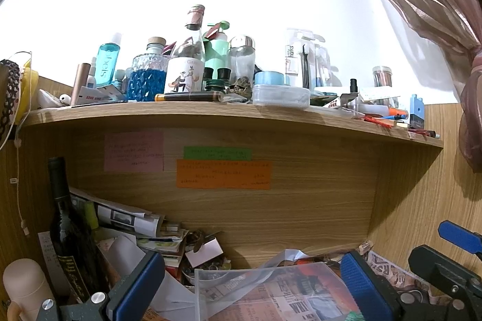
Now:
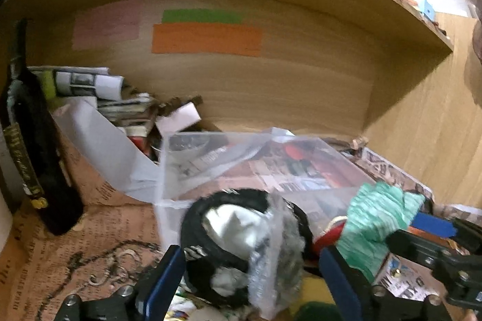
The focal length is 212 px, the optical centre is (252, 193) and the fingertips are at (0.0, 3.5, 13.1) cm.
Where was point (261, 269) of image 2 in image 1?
out of view
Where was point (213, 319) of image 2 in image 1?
out of view
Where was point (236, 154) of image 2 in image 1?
[253, 278]
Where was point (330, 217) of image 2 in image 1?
out of view
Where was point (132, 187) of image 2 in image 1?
[169, 308]
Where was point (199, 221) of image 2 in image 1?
out of view
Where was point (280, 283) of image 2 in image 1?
out of view
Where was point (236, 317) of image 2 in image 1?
out of view
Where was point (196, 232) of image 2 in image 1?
out of view
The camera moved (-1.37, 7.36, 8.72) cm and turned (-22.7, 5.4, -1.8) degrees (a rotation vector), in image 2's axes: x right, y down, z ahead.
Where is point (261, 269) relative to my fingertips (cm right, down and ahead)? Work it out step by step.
In image 1: out of view, so can't triangulate
Depth ~ 12.0 cm
Right of the camera ~ 0.5 cm
Down from the camera ~ 4.6 cm
Offset = (right, down, depth) - fingertips = (0.5, 4.6, 12.0) - (0.0, 3.5, 13.1) = (0.5, 1.1, -1.1) cm
Between the fingers? yes
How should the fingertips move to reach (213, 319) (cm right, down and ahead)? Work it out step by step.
In image 1: out of view, so can't triangulate
Depth ~ 13.3 cm
Right of the camera ~ -2.9 cm
Down from the camera ~ 9.2 cm
Offset = (right, down, depth) - fingertips = (-2.9, 9.2, 13.3) - (0.0, 3.5, 13.1) = (-2.9, 5.7, 0.2) cm
Between the fingers? no
